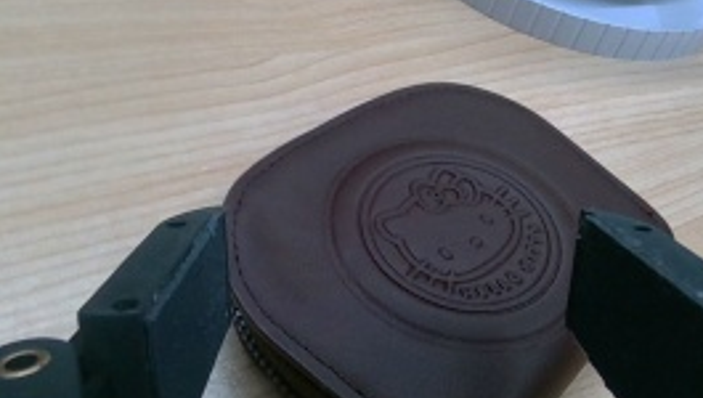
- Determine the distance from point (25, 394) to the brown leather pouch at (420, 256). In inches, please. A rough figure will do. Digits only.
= 3
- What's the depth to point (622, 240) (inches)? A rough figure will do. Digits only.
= 3
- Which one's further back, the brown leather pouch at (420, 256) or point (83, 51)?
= point (83, 51)
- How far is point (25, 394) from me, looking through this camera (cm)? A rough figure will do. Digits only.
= 6
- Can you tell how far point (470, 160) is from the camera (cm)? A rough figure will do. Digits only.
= 16
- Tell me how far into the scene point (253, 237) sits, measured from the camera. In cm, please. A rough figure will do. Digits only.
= 13
